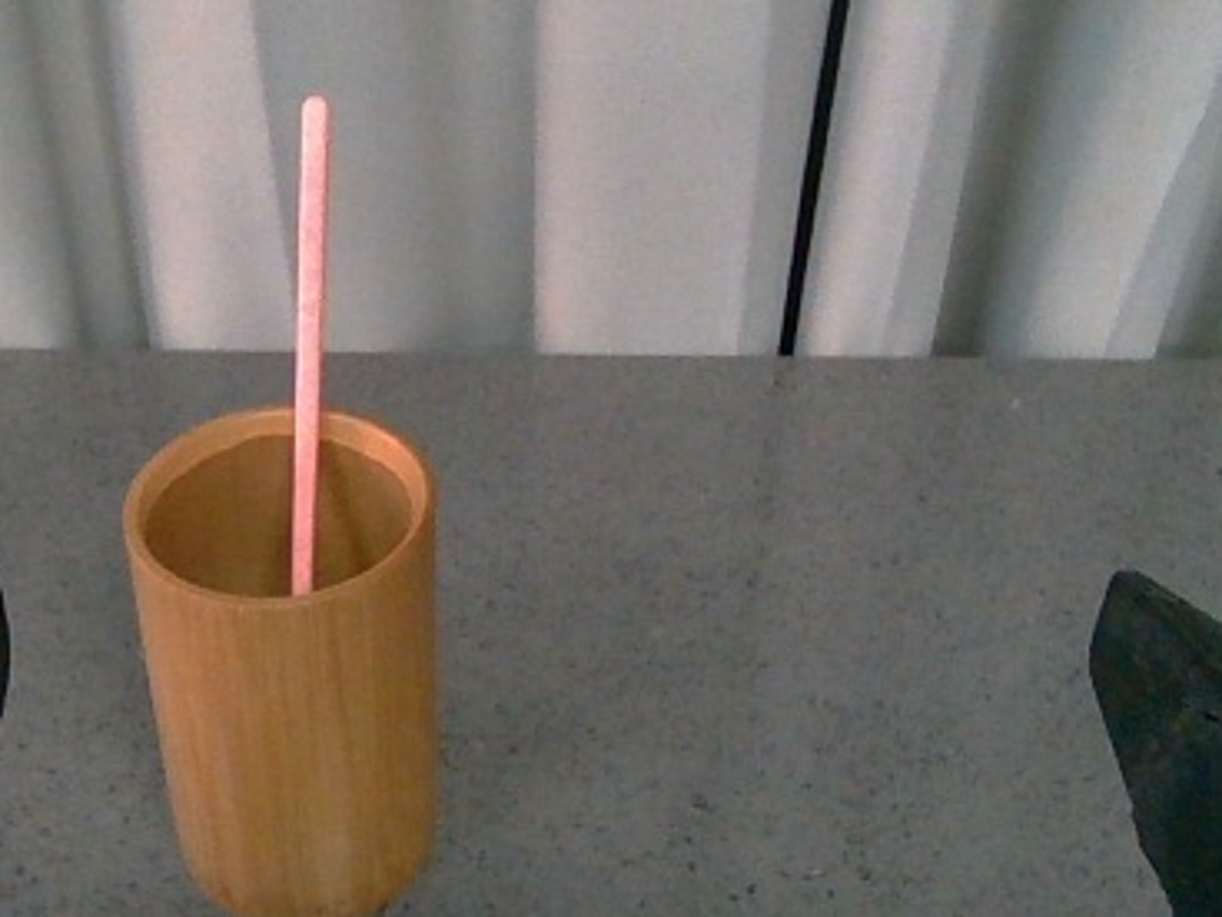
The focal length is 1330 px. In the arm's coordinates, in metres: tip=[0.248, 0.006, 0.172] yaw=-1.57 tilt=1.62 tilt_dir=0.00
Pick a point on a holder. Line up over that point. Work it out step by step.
Holder: at (287, 745)
Going straight down, the gripper lands: below the picture
Offset right in the picture: about -0.047 m
Offset up in the picture: about 0.169 m
Picture right, in the arm's axes = (cos(yaw), sin(yaw)) = (cos(-1.57), sin(-1.57)) = (0.001, -1.000)
Picture up, in the arm's axes = (-sin(yaw), cos(yaw)) = (1.000, 0.001)
Move = offset right * picture right + offset up * picture up = -0.047 * (0.001, -1.000) + 0.169 * (1.000, 0.001) = (0.169, 0.047) m
New position = tip + move = (0.248, 0.006) + (0.169, 0.047) = (0.417, 0.053) m
Distance to move = sqrt(0.169^2 + 0.047^2) = 0.175 m
Lined up before the move (within 0.02 m)? 0.175 >= 0.02, so no
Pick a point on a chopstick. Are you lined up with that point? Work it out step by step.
Chopstick: at (307, 323)
Going straight down, the gripper lands: below the picture
Offset right in the picture: about -0.042 m
Offset up in the picture: about 0.247 m
Picture right, in the arm's axes = (cos(yaw), sin(yaw)) = (cos(-1.57), sin(-1.57)) = (0.001, -1.000)
Picture up, in the arm's axes = (-sin(yaw), cos(yaw)) = (1.000, 0.001)
Move = offset right * picture right + offset up * picture up = -0.042 * (0.001, -1.000) + 0.247 * (1.000, 0.001) = (0.247, 0.042) m
New position = tip + move = (0.248, 0.006) + (0.247, 0.042) = (0.495, 0.048) m
Distance to move = sqrt(0.247^2 + 0.042^2) = 0.251 m
Lined up (within 0.02 m)? 0.251 >= 0.02, so no
